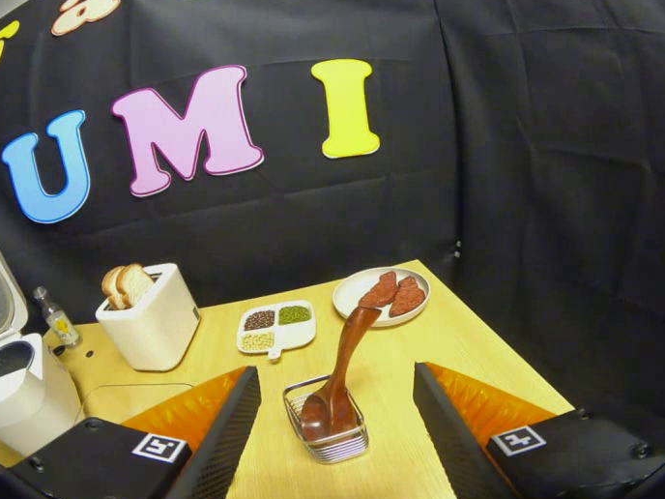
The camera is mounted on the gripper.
<question>From the viewpoint of this shot, is the spoon at (339, 371) under 30 inches away?</question>
<answer>yes</answer>
<question>Tell me how far into the scene the table at (485, 333) sits, measured from the camera. Report lengths in inches.</question>
<answer>roughly 18.1 inches</answer>
<question>Looking at this photo, would you say the surface at (126, 232) is nearer to the camera than the toaster at (152, 325)?</question>
<answer>no</answer>
<question>What depth would a depth sensor at the camera report for the surface at (471, 445) (inches)?</question>
<answer>roughly 2.8 inches</answer>
